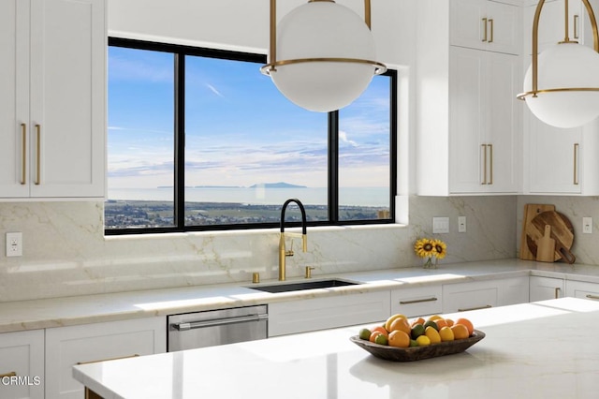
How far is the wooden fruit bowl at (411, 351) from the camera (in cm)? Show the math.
Opposite edges: (351, 341), (485, 335)
Physical span ≈ 39.5 cm
Span in the image = sqrt((485 - 351)^2 + (341 - 335)^2) = 134 px
Focal length ≈ 700 px
Depth = focal length * physical span / span in the image = 700 * 39.5 / 134 = 206.3 cm
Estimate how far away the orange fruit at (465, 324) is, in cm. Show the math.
Opposite edges: (458, 318), (473, 333)
Physical span ≈ 6.6 cm
Span in the image = sqrt((473 - 458)^2 + (333 - 318)^2) = 21 px
Depth = focal length * physical span / span in the image = 700 * 6.6 / 21 = 220.0 cm
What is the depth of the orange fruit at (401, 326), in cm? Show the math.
Opposite edges: (389, 327), (410, 327)
Physical span ≈ 6.3 cm
Span in the image = 410 - 389 = 21 px
Depth = focal length * physical span / span in the image = 700 * 6.3 / 21 = 210.0 cm
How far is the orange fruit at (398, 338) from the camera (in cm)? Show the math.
Opposite edges: (387, 338), (410, 338)
Physical span ≈ 6.6 cm
Span in the image = 410 - 387 = 23 px
Depth = focal length * physical span / span in the image = 700 * 6.6 / 23 = 200.9 cm
